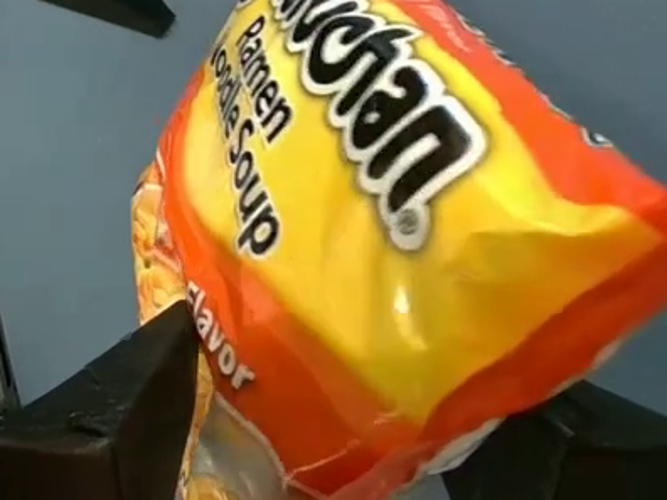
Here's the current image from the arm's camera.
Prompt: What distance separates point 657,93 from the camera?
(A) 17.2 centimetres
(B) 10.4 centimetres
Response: (B) 10.4 centimetres

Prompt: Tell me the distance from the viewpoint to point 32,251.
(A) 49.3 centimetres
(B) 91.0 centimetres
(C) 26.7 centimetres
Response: (C) 26.7 centimetres

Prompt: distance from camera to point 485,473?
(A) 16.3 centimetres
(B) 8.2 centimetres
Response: (B) 8.2 centimetres

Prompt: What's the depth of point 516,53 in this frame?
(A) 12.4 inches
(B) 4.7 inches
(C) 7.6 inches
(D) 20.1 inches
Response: (B) 4.7 inches

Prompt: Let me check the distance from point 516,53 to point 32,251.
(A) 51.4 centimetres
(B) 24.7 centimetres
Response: (B) 24.7 centimetres

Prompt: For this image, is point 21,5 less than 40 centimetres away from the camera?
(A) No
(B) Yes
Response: (B) Yes

